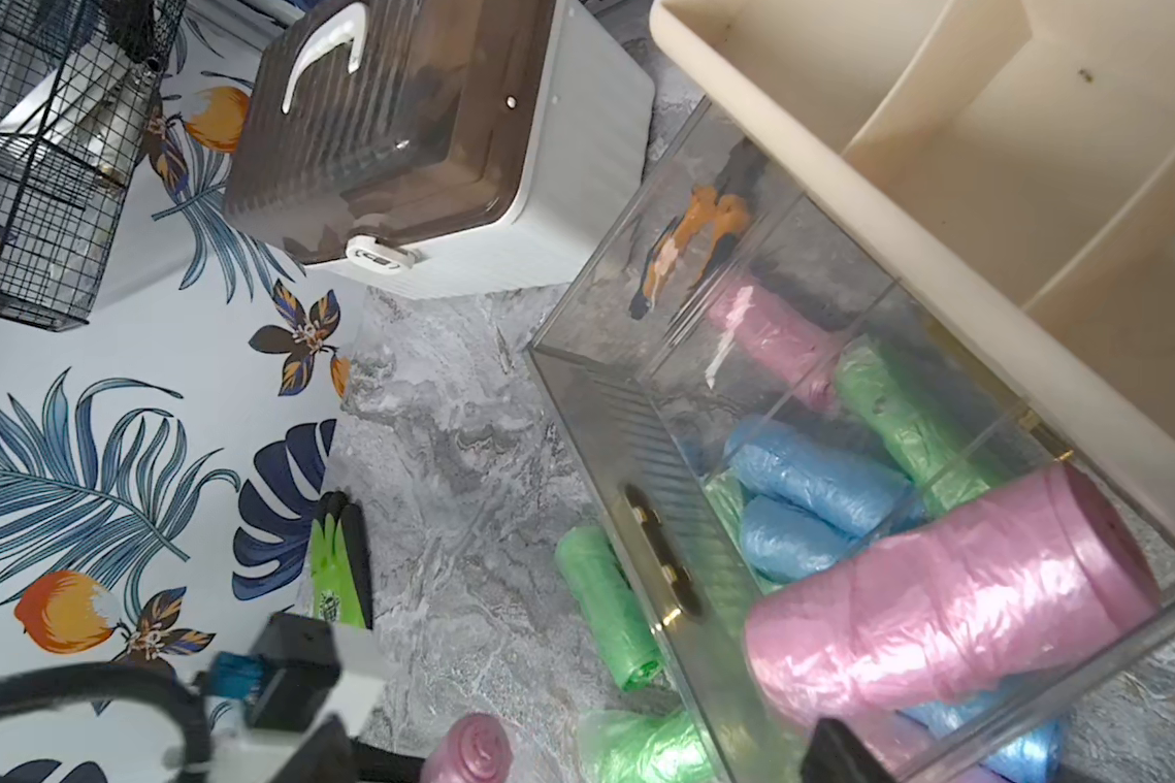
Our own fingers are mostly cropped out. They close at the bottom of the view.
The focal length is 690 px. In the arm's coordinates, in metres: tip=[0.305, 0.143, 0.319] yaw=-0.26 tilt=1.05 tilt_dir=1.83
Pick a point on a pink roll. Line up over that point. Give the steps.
Pink roll: at (1016, 584)
Going straight down, the gripper lands at: (895, 726)
Gap right in the picture ≈ 0.036 m
Gap up in the picture ≈ 0.029 m
Picture right, in the arm's axes = (cos(yaw), sin(yaw)) = (cos(-0.26), sin(-0.26)) = (0.966, -0.257)
Picture up, in the arm's axes = (-sin(yaw), cos(yaw)) = (0.257, 0.966)
Move = gap right × picture right + gap up × picture up = 0.036 × (0.966, -0.257) + 0.029 × (0.257, 0.966) = (0.042, 0.019) m
Goal = tip + move = (0.305, 0.143) + (0.042, 0.019) = (0.347, 0.162) m
Length of the move = √(0.042² + 0.019²) = 0.046 m
Already lined up (within 0.02 m)? 0.046 ≥ 0.02, so no
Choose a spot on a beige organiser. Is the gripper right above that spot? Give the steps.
Beige organiser: at (1161, 38)
Going straight down, the gripper lands at: (895, 726)
Gap right in the picture ≈ 0.085 m
Gap up in the picture ≈ 0.107 m
Picture right, in the arm's axes = (cos(yaw), sin(yaw)) = (cos(-0.26), sin(-0.26)) = (0.966, -0.257)
Picture up, in the arm's axes = (-sin(yaw), cos(yaw)) = (0.257, 0.966)
Move = gap right × picture right + gap up × picture up = 0.085 × (0.966, -0.257) + 0.107 × (0.257, 0.966) = (0.110, 0.082) m
Goal = tip + move = (0.305, 0.143) + (0.110, 0.082) = (0.415, 0.225) m
Length of the move = √(0.110² + 0.082²) = 0.137 m
Lined up (within 0.02 m)? 0.137 ≥ 0.02, so no
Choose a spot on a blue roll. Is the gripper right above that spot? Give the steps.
Blue roll: at (837, 486)
Going straight down, the gripper lands at: (895, 726)
Gap right in the picture ≈ -0.066 m
Gap up in the picture ≈ 0.098 m
Picture right, in the arm's axes = (cos(yaw), sin(yaw)) = (cos(-0.26), sin(-0.26)) = (0.966, -0.257)
Picture up, in the arm's axes = (-sin(yaw), cos(yaw)) = (0.257, 0.966)
Move = gap right × picture right + gap up × picture up = -0.066 × (0.966, -0.257) + 0.098 × (0.257, 0.966) = (-0.039, 0.112) m
Goal = tip + move = (0.305, 0.143) + (-0.039, 0.112) = (0.266, 0.255) m
Length of the move = √((-0.039)² + 0.112²) = 0.119 m
Lined up (within 0.02 m)? 0.119 ≥ 0.02, so no
